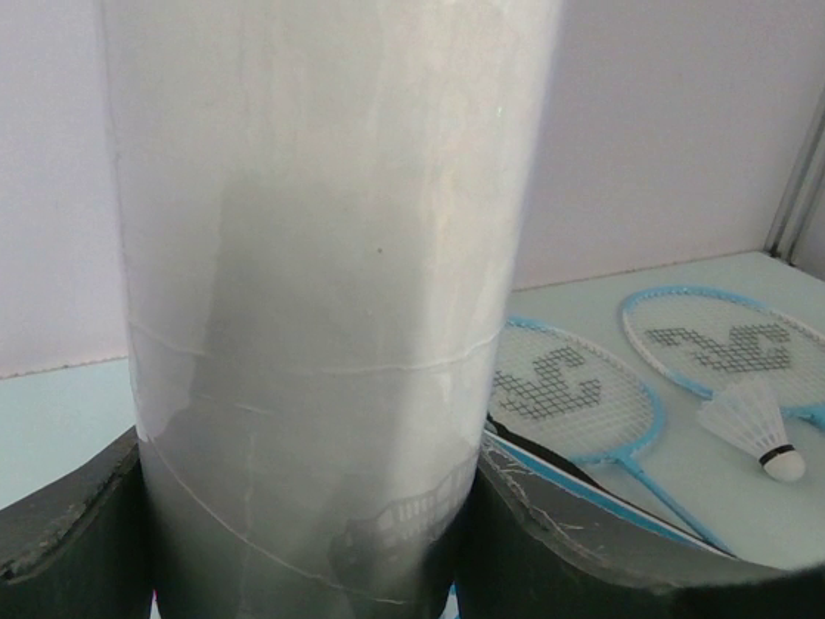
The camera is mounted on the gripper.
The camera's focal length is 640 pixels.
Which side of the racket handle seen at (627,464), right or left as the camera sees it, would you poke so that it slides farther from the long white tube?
left

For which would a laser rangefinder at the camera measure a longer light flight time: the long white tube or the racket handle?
the racket handle

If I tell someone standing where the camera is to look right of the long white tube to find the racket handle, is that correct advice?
yes

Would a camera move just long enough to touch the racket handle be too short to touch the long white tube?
no

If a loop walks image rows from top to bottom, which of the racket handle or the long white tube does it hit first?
the long white tube

